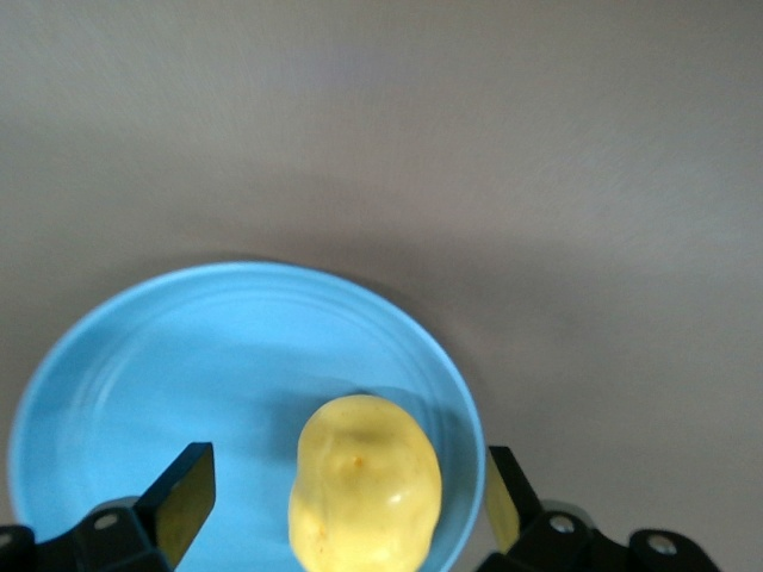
Please estimate how far the plate @ (x=180, y=371) lies ahead of the gripper tips along its pointing axis.
[A] 9 cm [B] 6 cm [C] 4 cm
[C]
to point at the plate @ (x=180, y=371) how must the gripper move in left right and up down
[A] right: 8 cm / up: 2 cm [B] left: 8 cm / up: 2 cm
[B]
Which way, up or down in the wrist camera picture, should the jaws move so they point straight at the potato @ (x=364, y=483)?
[A] up [B] down
[B]
